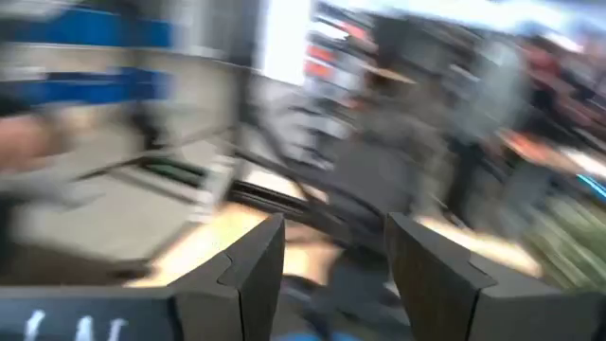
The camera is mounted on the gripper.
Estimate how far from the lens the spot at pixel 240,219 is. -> 650 millimetres.
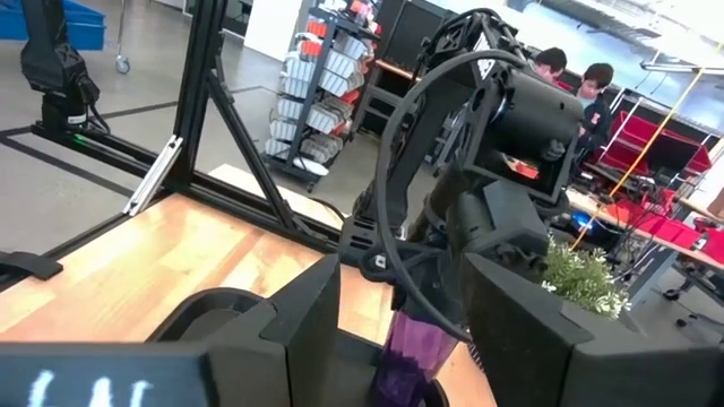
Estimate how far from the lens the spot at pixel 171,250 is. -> 533 millimetres.
